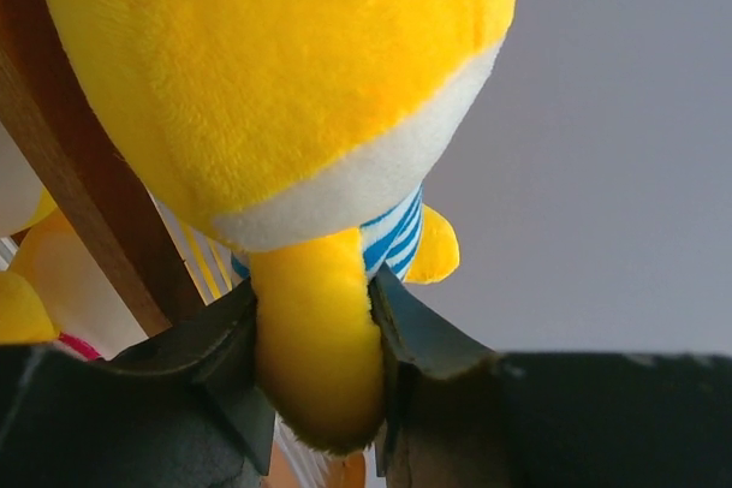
Q1. If the robot visits the wooden post at (15,60) first and then the yellow toy at (281,66), which way does it travel between them, right or left?
A1. Right.

Q2. As a shutter curtain closes across the frame starting from the right, which is hidden last, the yellow toy at (281,66) or the wooden post at (15,60)?
A2. The wooden post.

